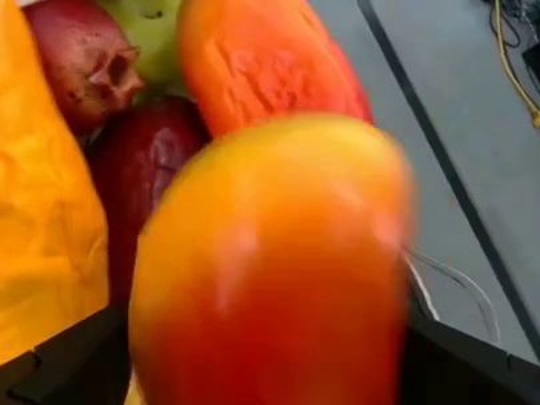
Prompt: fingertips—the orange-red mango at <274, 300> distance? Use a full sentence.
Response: The orange-red mango at <274, 300> lies roughly 3.2 centimeters from the fingertips.

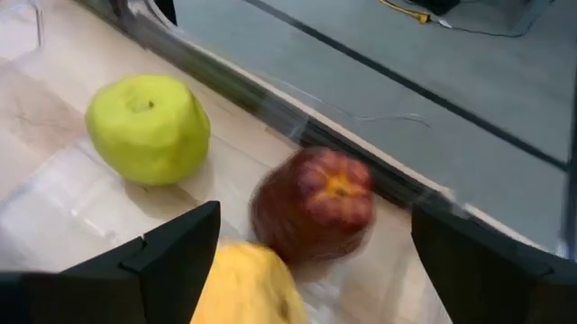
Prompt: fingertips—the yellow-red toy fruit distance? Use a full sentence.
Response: The yellow-red toy fruit lies roughly 3.7 centimeters from the fingertips.

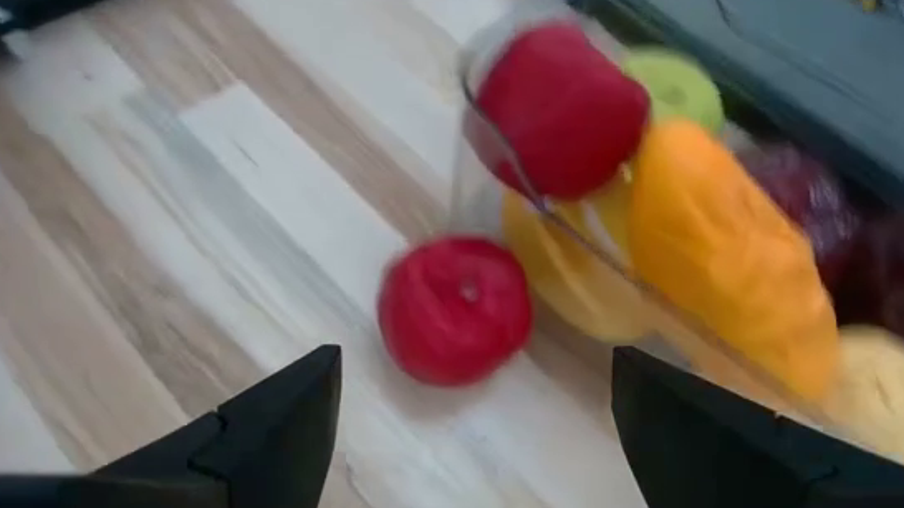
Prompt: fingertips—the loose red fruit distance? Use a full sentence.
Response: The loose red fruit lies roughly 10.0 centimeters from the fingertips.

